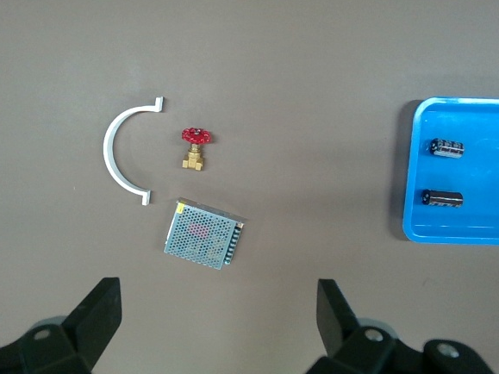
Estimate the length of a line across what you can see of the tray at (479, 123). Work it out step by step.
Real size ≈ 26.2 cm
Edge pixels: (458, 98), (458, 243)
Apparent size = 243 − 98 = 145 px
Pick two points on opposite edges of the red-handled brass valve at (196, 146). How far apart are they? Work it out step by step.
Real size ≈ 7.6 cm
Edge pixels: (196, 127), (196, 170)
Apparent size = 170 − 127 = 43 px
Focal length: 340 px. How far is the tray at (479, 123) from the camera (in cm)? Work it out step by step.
Distance from the camera = focal length × real size / apparent size = 340 × 26.2 / 145 = 61.4 cm
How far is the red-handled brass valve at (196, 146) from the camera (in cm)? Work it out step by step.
Distance from the camera = focal length × real size / apparent size = 340 × 7.6 / 43 = 60.1 cm
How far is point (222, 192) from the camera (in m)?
0.635
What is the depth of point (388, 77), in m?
0.601
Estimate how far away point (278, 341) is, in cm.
67.6
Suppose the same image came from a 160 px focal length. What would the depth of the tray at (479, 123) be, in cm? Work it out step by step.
Distance from the camera = focal length × real size / apparent size = 160 × 26.2 / 145 = 28.9 cm
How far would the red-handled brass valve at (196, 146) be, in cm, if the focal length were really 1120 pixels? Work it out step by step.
Distance from the camera = focal length × real size / apparent size = 1120 × 7.6 / 43 = 198.0 cm
